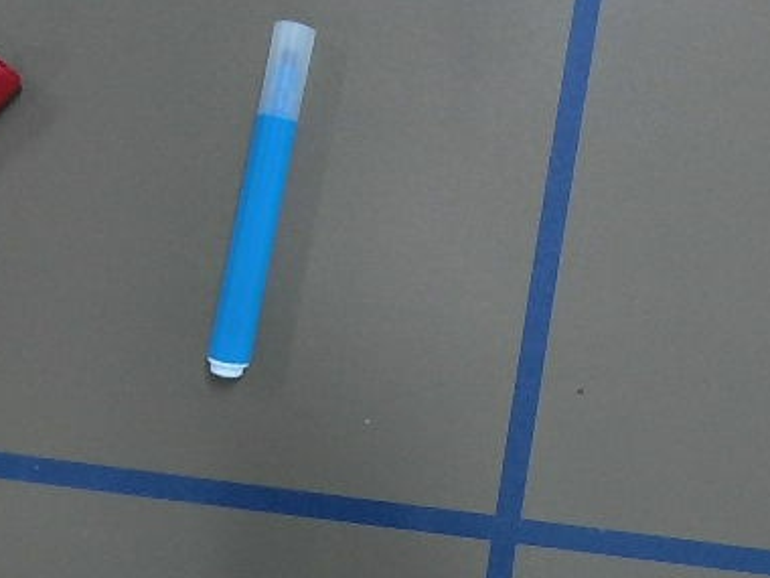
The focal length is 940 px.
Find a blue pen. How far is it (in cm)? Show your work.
Location: (246, 278)
Edge pixels: (225, 375), (298, 24)
Span in the image = √((298 − 225)² + (375 − 24)²) = 359 px
Real span ≈ 13.2 cm
Depth = focal length × real span ÷ span in the image = 940 × 13.2 ÷ 359 = 34.6 cm
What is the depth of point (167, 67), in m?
0.354
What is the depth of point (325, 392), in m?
0.358
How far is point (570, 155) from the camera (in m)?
0.362
